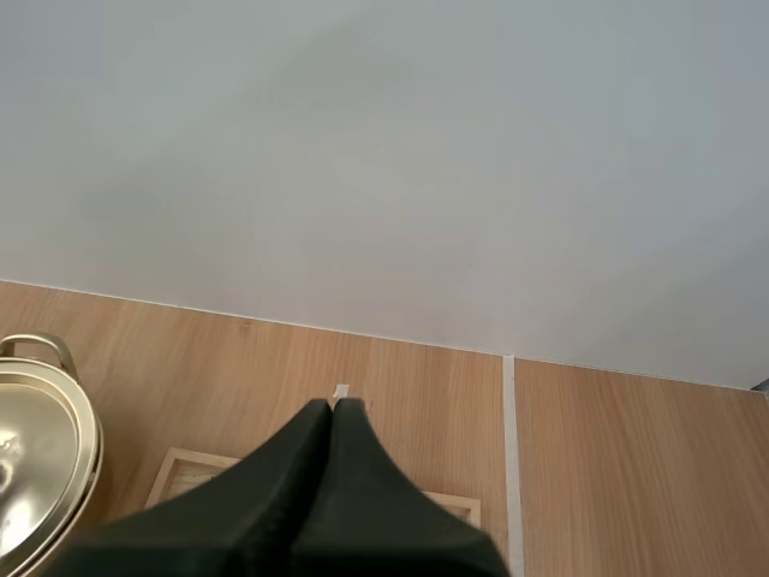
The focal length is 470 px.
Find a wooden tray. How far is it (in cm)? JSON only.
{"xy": [185, 469], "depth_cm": 38.8}
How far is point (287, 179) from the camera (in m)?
0.33
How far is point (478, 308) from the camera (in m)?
0.43
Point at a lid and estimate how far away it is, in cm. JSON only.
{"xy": [49, 429], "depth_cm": 33.9}
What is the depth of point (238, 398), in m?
0.44
